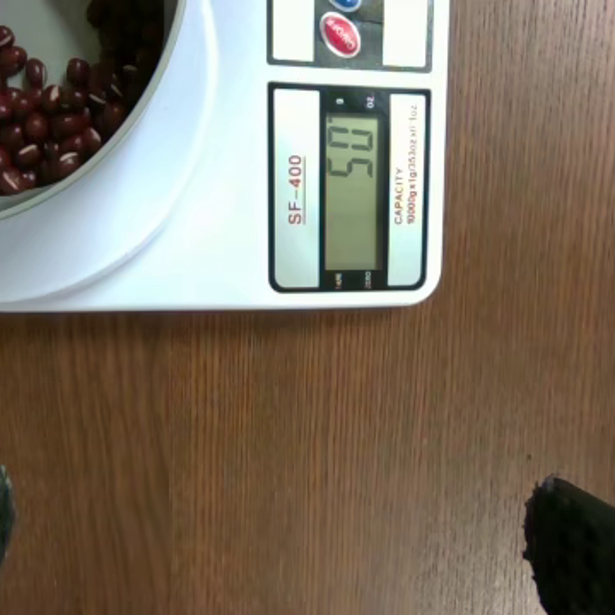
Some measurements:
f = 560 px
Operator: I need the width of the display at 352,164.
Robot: ~1.9 centimeters
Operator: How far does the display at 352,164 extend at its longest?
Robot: ~5.2 centimeters
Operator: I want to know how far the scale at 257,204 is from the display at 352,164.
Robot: ~3.5 centimeters
